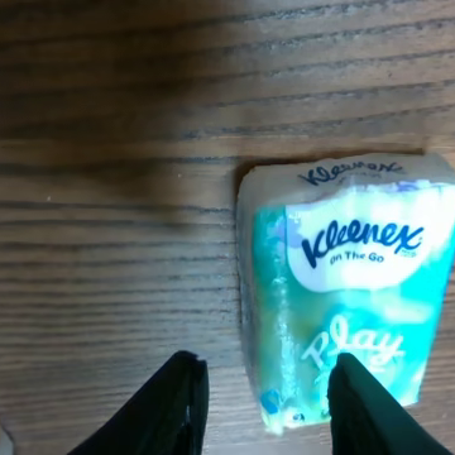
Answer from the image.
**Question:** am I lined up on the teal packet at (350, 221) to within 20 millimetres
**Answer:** No.

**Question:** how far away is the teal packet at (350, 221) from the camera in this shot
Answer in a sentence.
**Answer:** From where the picture was taken, the teal packet at (350, 221) is about 88 millimetres away.

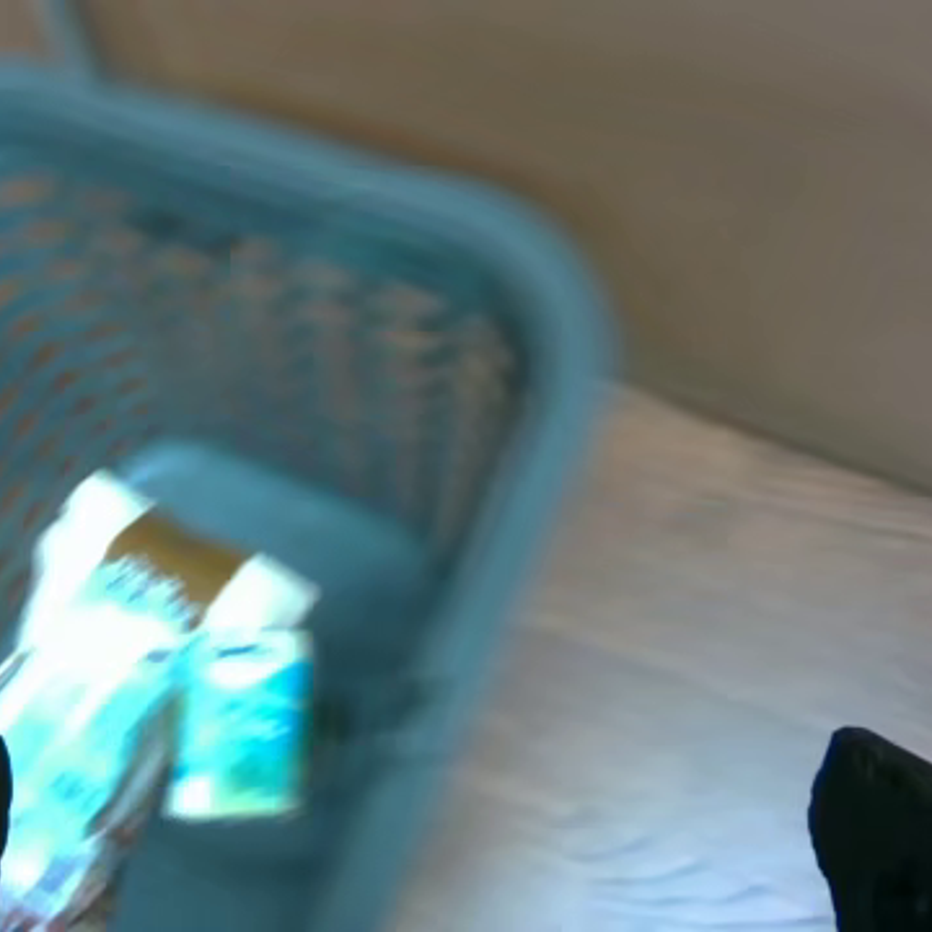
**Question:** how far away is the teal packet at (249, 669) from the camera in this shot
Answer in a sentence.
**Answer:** From where the picture was taken, the teal packet at (249, 669) is about 357 millimetres away.

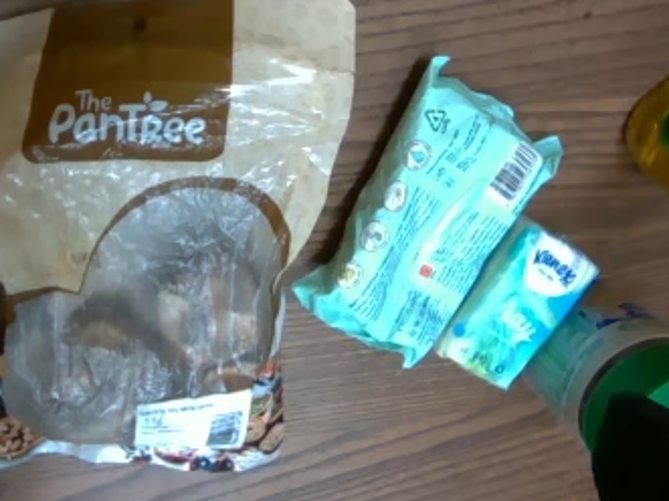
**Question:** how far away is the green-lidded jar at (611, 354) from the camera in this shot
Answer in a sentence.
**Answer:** From where the picture was taken, the green-lidded jar at (611, 354) is about 283 millimetres away.

